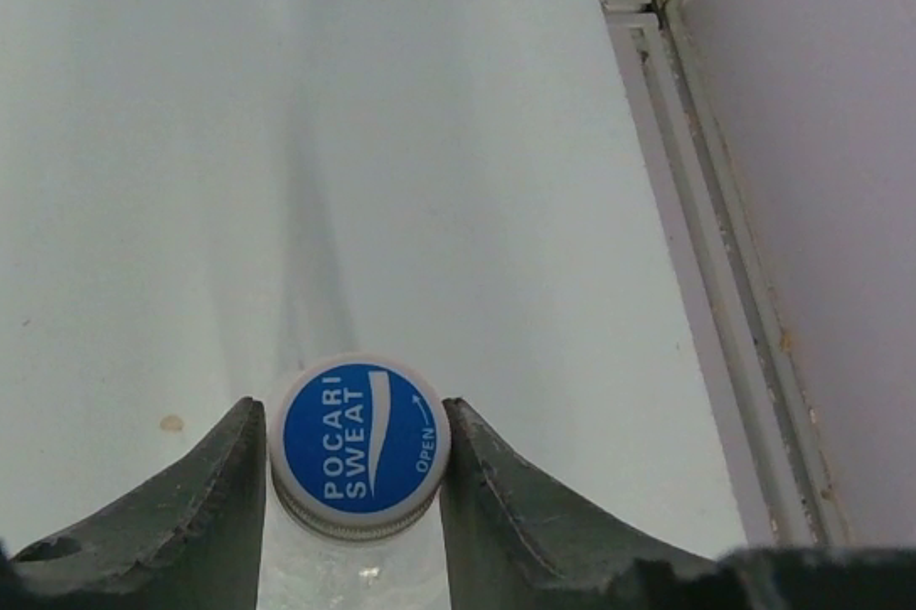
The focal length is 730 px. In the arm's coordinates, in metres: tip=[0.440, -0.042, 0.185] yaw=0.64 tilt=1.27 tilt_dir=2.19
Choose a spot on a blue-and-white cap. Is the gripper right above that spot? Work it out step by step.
Blue-and-white cap: pixel (357, 420)
Spot straight below the gripper: (352, 416)
Error right in the picture ~ 0.000 m
Error up in the picture ~ -0.009 m
Picture right, in the arm's axes = (cos(yaw), sin(yaw)) = (cos(0.64), sin(0.64)) = (0.802, 0.597)
Picture up, in the arm's axes = (-sin(yaw), cos(yaw)) = (-0.597, 0.802)
Move = error right * picture right + error up * picture up = 0.000 * (0.802, 0.597) + (-0.009) * (-0.597, 0.802) = (0.005, -0.007) m
Target = tip + move = (0.440, -0.042) + (0.005, -0.007) = (0.445, -0.049) m
Length of the move = sqrt(0.005**2 + (-0.007)**2) = 0.009 m
Lined up (within 0.02 m)? 0.009 < 0.02, so yes
